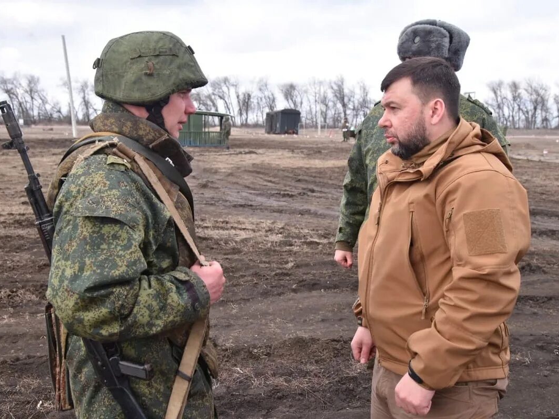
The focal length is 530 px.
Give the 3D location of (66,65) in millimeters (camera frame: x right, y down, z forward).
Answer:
(-13293, -9021, 32937)

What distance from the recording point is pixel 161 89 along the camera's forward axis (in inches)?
79.0

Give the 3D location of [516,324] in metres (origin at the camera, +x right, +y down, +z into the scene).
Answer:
(2.28, 1.11, 5.17)

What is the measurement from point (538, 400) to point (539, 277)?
123 inches

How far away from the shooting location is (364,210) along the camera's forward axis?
3429 mm

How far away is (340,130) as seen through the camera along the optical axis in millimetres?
67599

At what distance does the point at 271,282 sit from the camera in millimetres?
6339

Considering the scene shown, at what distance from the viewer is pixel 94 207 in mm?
1630

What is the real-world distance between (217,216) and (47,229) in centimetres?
819

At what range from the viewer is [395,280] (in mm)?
2004

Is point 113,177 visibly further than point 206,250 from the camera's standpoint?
No

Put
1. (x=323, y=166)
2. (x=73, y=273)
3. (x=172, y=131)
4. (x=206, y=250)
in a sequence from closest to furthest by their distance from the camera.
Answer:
(x=73, y=273) < (x=172, y=131) < (x=206, y=250) < (x=323, y=166)

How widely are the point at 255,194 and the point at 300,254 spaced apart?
18.7 ft

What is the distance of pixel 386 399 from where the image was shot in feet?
7.47

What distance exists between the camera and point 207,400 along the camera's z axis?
210 centimetres

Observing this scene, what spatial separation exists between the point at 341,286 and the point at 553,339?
225 cm

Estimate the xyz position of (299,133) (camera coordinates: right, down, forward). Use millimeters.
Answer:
(2194, -8415, 58678)

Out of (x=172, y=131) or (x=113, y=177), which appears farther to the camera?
(x=172, y=131)

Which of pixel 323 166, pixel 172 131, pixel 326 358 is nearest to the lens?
pixel 172 131

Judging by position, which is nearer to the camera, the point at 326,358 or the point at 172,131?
the point at 172,131

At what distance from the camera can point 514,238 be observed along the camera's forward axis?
1.78 m

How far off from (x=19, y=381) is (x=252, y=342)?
1.89m

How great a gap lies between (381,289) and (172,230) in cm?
82
